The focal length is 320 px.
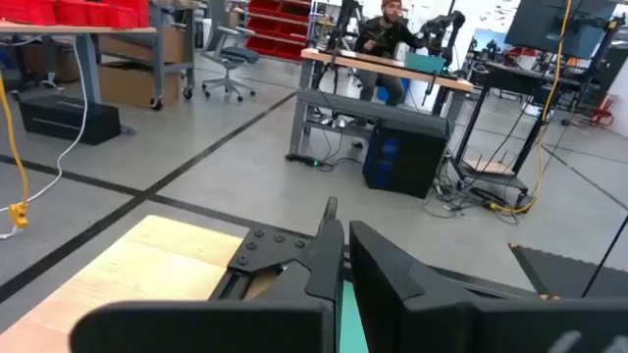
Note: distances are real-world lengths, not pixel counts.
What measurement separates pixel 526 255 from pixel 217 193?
6.053 ft

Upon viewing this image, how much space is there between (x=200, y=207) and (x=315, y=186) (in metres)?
0.767

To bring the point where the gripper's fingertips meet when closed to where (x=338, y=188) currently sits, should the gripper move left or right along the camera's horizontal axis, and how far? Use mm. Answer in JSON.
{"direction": "right", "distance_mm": 138}

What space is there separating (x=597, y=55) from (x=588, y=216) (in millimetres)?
1219

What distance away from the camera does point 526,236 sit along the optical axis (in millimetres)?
2033

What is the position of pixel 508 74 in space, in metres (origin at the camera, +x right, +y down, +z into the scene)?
(1.341, -0.736, 2.196)

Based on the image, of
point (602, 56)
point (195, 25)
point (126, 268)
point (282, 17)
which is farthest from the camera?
point (282, 17)

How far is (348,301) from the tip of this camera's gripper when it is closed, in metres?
0.167

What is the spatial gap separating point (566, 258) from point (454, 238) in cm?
68.5

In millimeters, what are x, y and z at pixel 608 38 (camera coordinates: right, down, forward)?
(1789, -862, 1928)

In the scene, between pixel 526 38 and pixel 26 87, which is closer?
pixel 526 38

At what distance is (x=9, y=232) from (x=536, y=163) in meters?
4.036

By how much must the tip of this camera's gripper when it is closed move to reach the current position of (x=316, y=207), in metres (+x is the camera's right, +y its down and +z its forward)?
(-0.010, 0.150, 1.829)

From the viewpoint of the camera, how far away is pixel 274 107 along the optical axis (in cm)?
361.0

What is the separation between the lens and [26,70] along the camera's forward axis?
2575 mm

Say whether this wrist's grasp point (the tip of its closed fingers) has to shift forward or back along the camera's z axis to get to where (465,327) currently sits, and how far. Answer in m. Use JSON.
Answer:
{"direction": "back", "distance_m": 0.073}

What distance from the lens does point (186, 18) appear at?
290.1cm

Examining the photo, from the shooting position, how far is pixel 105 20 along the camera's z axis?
6.180 feet

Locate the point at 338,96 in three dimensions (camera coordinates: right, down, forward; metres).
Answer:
(0.155, -0.597, 2.288)

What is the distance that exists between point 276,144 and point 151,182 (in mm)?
1088

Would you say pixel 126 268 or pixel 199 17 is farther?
pixel 199 17

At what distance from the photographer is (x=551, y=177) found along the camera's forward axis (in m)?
3.075

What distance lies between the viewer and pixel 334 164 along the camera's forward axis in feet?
8.317

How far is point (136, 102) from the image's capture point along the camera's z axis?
2.770 meters

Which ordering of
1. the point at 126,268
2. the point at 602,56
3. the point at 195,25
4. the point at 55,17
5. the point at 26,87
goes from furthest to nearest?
the point at 195,25
the point at 26,87
the point at 602,56
the point at 55,17
the point at 126,268

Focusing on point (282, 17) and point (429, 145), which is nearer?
point (429, 145)

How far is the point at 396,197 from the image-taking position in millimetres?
2231
